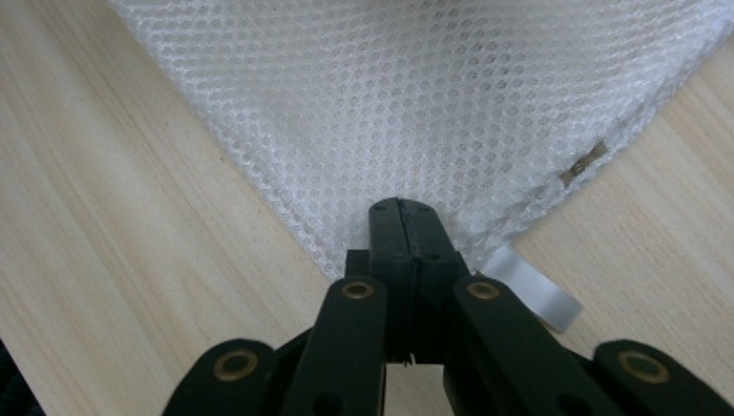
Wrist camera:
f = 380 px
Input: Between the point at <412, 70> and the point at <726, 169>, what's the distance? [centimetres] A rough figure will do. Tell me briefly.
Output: Straight line: 10 cm.
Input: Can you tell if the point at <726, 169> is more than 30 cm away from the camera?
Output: No
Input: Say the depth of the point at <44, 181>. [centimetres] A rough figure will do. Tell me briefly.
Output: The camera is 13 cm from the point at <44, 181>.
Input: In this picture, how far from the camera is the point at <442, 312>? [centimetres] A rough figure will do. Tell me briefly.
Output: It's about 7 cm away.
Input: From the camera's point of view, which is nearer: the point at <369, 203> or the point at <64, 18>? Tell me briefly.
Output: The point at <369, 203>, by the look of it.
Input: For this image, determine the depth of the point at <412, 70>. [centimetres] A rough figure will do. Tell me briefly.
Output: The point at <412, 70> sits about 12 cm away.
